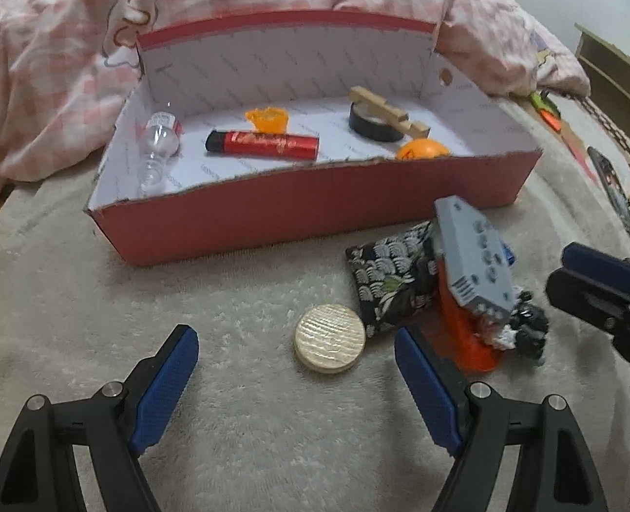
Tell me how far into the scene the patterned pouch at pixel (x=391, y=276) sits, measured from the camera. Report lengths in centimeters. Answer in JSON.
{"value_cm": 12.5}

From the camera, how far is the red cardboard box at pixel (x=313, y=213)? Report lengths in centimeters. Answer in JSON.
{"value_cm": 14.9}

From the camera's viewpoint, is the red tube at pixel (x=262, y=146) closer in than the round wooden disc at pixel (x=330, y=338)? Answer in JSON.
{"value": false}

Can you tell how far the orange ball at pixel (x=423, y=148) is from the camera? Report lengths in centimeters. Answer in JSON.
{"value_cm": 16.2}

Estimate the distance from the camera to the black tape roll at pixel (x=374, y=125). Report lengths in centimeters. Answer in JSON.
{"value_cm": 21.0}

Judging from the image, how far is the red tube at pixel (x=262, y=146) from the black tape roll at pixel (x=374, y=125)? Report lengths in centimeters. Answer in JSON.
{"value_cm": 8.7}

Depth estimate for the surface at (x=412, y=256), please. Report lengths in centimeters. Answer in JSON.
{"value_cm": 12.5}

